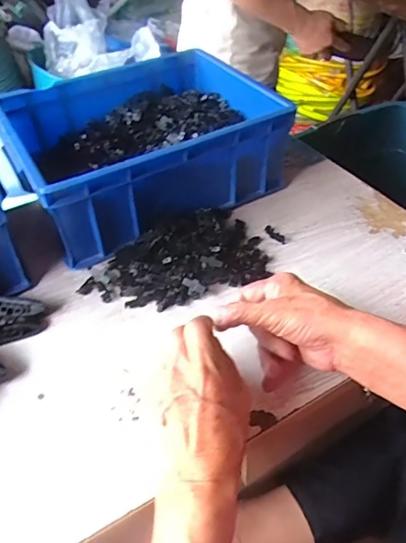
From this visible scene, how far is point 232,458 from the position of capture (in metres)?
0.343

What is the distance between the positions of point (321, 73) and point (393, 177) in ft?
4.265

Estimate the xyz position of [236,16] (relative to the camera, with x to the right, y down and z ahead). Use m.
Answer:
(0.074, -0.561, 0.980)

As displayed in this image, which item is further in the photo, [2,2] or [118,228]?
[2,2]

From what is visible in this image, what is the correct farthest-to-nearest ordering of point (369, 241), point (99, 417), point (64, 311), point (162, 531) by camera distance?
point (369, 241), point (64, 311), point (99, 417), point (162, 531)

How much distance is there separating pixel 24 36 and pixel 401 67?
162.3cm

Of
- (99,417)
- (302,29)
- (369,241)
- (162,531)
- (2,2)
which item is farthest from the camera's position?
(2,2)

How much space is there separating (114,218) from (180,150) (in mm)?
111

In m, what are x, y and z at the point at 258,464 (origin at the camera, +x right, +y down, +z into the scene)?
(0.067, 0.232, 0.547)

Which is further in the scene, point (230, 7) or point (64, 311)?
point (230, 7)

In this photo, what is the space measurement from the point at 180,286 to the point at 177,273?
21 mm

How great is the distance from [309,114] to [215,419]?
6.866 ft

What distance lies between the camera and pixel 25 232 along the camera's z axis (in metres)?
0.573

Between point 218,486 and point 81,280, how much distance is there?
30.4 cm

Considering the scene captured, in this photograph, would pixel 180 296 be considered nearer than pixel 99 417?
No

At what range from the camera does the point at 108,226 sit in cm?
53.5

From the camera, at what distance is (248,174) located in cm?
61.2

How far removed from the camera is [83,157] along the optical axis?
0.653 m

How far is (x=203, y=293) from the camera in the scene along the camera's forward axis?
0.516 meters

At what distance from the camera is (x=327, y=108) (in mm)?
2108

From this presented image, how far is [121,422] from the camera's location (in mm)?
418

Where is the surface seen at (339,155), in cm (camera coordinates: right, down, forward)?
(30.3, -25.7, 98.8)

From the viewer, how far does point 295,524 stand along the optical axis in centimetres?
53.6
